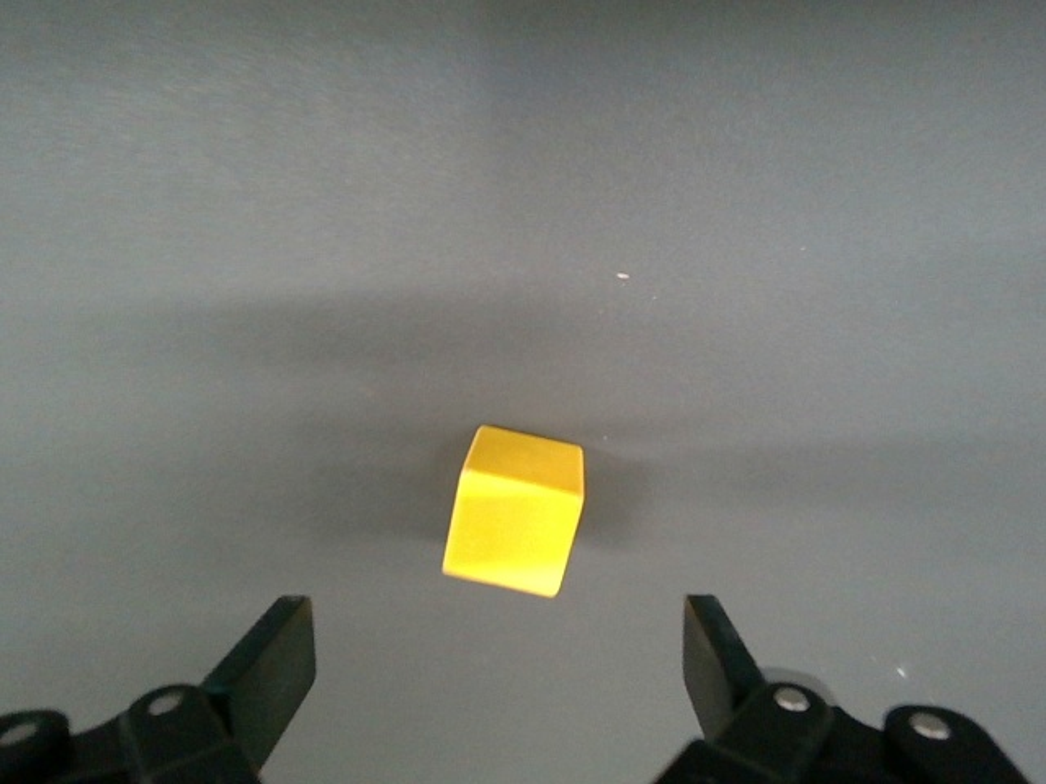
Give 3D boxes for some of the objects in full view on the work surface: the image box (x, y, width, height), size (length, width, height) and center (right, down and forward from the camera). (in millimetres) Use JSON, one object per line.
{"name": "yellow cube", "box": [443, 426, 140, 172], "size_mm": [48, 48, 60], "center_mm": [-3, 45, 273]}

